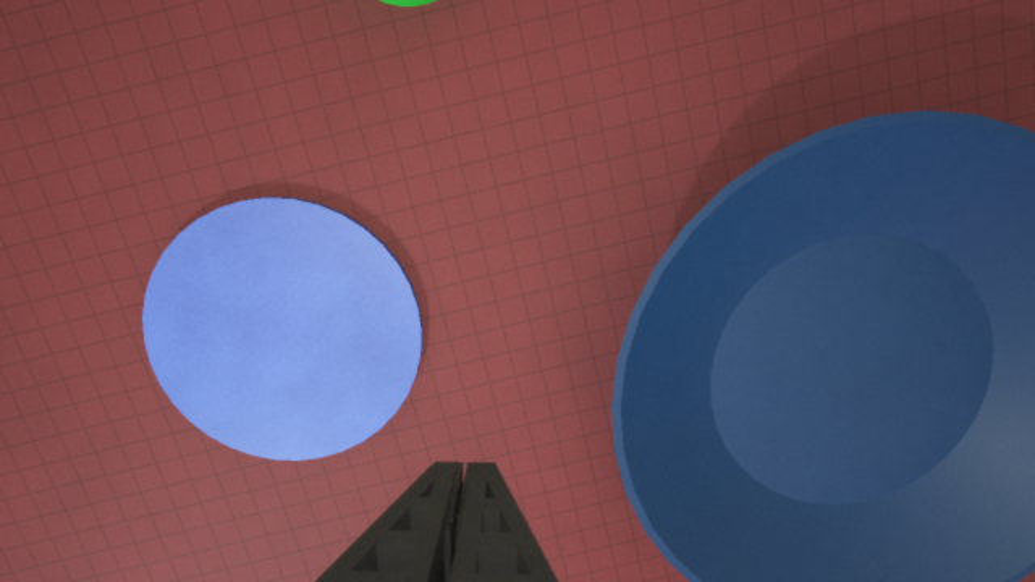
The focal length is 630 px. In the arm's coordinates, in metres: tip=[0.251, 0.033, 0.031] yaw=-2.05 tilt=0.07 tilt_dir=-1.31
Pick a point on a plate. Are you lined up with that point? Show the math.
Plate: at (844, 364)
Where the gripper would land: (478, 327)
Offset right in the image: about 0.130 m
Offset up in the image: about -0.011 m
Image right, in the arm's axes = (cos(yaw), sin(yaw)) = (cos(-2.05), sin(-2.05)) = (-0.461, -0.887)
Image up, in the arm's axes = (-sin(yaw), cos(yaw)) = (0.887, -0.461)
Move = offset right * image right + offset up * image up = 0.130 * (-0.461, -0.887) + (-0.011) * (0.887, -0.461) = (-0.070, -0.110) m
New position = tip + move = (0.251, 0.033) + (-0.070, -0.110) = (0.181, -0.077) m
Length of the move = sqrt((-0.070)^2 + (-0.110)^2) = 0.130 m
Lined up (within 0.02 m)? 0.130 >= 0.02, so no
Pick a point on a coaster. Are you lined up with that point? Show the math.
Coaster: at (282, 328)
Where the gripper would land: (478, 327)
Offset right in the image: about -0.067 m
Offset up in the image: about 0.000 m
Image right, in the arm's axes = (cos(yaw), sin(yaw)) = (cos(-2.05), sin(-2.05)) = (-0.461, -0.887)
Image up, in the arm's axes = (-sin(yaw), cos(yaw)) = (0.887, -0.461)
Move = offset right * image right + offset up * image up = -0.067 * (-0.461, -0.887) + 0.000 * (0.887, -0.461) = (0.031, 0.059) m
New position = tip + move = (0.251, 0.033) + (0.031, 0.059) = (0.282, 0.092) m
Length of the move = sqrt(0.031^2 + 0.059^2) = 0.067 m
Lined up (within 0.02 m)? 0.067 >= 0.02, so no
